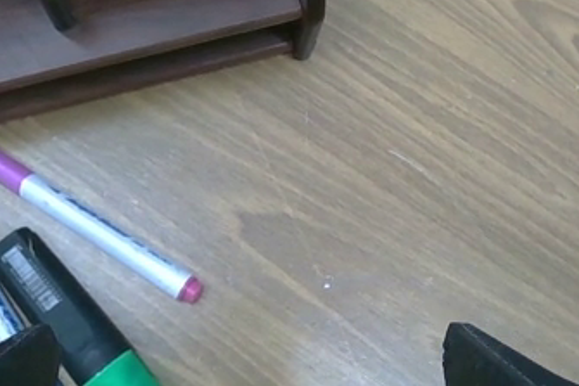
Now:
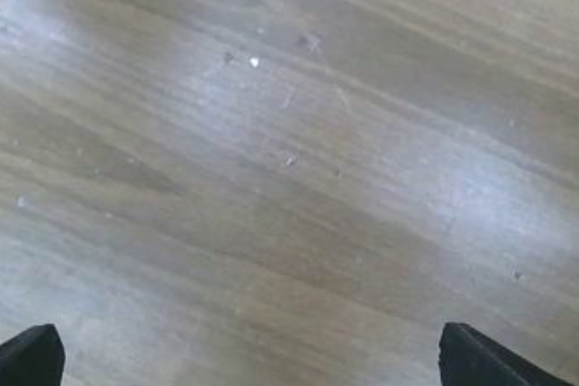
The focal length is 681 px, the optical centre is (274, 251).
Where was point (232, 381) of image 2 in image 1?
out of view
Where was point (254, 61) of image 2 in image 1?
out of view
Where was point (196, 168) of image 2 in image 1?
out of view
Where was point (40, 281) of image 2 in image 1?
out of view
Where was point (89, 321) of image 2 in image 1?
out of view
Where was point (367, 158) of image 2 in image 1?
out of view
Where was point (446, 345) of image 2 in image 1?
on the gripper
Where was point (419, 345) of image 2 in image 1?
out of view
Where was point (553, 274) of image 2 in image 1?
out of view
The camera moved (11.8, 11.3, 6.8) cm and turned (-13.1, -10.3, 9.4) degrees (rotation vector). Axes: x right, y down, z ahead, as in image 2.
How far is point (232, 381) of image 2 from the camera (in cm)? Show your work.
Same point in image 1: out of view, so can't triangulate
Depth by eye ≈ 25.8 cm
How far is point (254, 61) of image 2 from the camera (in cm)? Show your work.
Same point in image 1: out of view, so can't triangulate
Depth by eye ≈ 24.4 cm
